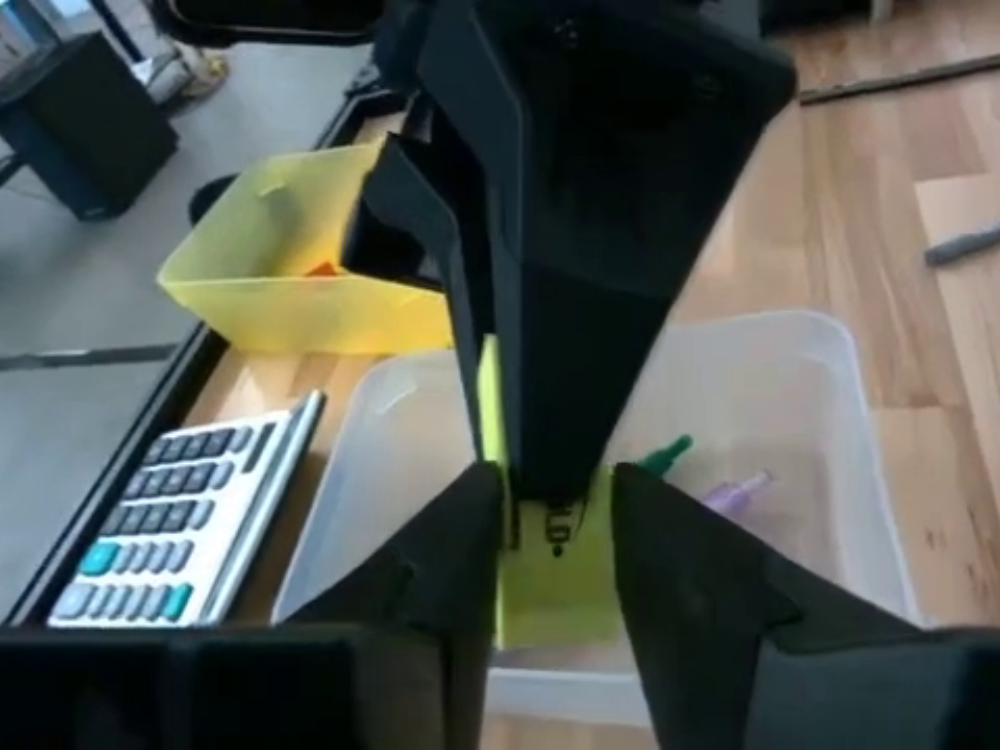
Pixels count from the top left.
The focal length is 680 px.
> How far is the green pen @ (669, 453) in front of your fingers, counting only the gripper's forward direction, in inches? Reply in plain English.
To be level with the green pen @ (669, 453), the gripper must still advance 6.1 inches.
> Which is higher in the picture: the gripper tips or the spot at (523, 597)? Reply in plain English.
The gripper tips are higher in the picture.
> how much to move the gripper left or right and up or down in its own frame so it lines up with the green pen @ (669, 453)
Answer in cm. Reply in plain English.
In the gripper's frame, pointing the fingers straight at the green pen @ (669, 453) calls for a shift of 5.7 centimeters right and 6.8 centimeters down.
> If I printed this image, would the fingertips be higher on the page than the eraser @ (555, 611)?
Yes.
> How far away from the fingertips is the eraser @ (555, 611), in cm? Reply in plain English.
The eraser @ (555, 611) sits 1.8 centimeters from the gripper's fingertips.
